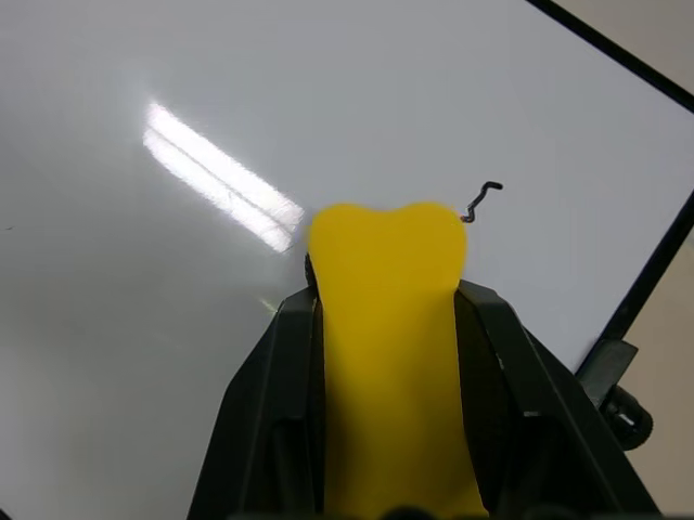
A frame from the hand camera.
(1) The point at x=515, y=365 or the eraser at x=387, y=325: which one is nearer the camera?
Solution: Pretty sure it's the point at x=515, y=365.
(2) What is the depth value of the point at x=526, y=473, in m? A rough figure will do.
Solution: Depth: 0.06 m.
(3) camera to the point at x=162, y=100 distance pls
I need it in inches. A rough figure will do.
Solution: Somewhere near 4 in.
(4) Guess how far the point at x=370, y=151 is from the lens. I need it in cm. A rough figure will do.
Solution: 12 cm from the camera.
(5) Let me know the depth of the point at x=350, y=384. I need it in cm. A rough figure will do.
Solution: Close to 8 cm.
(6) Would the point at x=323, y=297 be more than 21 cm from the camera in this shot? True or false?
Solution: false
